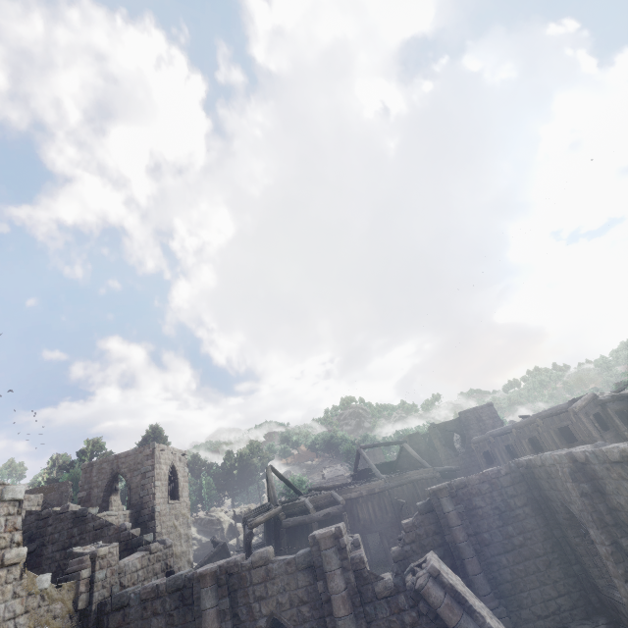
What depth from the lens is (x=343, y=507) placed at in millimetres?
24922

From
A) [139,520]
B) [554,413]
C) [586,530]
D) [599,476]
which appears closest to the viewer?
[599,476]

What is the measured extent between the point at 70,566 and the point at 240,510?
37918 millimetres

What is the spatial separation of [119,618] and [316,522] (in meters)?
13.3

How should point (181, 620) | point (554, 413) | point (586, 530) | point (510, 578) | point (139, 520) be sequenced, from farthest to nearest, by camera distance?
point (139, 520)
point (554, 413)
point (510, 578)
point (586, 530)
point (181, 620)

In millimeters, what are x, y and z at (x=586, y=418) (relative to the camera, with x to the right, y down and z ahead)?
(15257, 5855, 17594)

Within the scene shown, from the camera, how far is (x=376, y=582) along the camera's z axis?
11.0 m

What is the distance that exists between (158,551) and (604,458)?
66.4 ft

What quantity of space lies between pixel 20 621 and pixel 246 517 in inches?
759

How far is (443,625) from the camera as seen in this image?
33.4 ft

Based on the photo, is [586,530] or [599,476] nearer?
[599,476]

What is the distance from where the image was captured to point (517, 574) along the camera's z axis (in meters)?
14.2

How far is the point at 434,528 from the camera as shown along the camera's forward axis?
15.5 m

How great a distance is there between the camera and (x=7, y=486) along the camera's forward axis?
35.4ft

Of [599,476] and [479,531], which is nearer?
[599,476]

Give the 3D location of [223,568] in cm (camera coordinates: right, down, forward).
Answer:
(-341, 958, 1181)

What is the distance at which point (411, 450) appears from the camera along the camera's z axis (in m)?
31.1

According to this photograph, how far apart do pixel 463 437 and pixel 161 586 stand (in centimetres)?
3651

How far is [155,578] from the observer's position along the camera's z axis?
15750mm

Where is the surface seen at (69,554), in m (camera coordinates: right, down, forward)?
(-10.08, 9.92, 12.93)

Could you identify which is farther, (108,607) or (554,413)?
(554,413)

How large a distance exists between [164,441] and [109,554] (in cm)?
4478

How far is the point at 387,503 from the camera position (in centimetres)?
2562
